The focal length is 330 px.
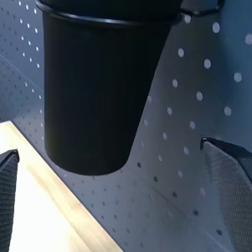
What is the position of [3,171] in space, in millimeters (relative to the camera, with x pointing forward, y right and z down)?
(106, -41, 15)

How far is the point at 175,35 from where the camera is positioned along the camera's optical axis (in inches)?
10.41

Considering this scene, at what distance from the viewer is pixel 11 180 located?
114 millimetres

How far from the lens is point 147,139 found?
326 mm

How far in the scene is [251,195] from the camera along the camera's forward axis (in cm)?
9.3

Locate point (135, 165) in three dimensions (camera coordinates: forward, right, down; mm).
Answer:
(354, 9, 42)

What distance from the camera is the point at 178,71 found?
27.3cm

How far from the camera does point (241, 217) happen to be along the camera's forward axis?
0.099 meters

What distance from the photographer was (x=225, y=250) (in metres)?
0.297

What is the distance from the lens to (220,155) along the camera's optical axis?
11.7cm

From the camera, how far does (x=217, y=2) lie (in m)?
0.230
